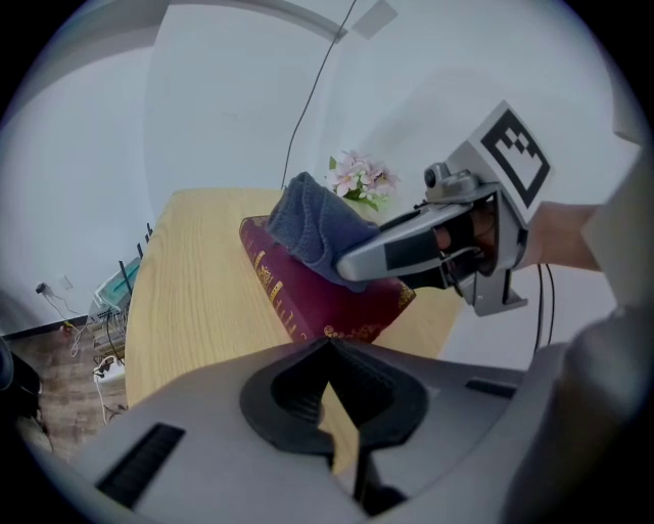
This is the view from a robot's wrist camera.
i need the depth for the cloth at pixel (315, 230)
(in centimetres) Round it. About 11 centimetres
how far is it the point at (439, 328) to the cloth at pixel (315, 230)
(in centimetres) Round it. About 27 centimetres
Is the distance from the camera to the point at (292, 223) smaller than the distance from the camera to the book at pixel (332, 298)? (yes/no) Yes
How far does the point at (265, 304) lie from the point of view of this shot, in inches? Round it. About 7 inches
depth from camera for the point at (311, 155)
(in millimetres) About 607 millimetres
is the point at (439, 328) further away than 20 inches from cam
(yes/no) No
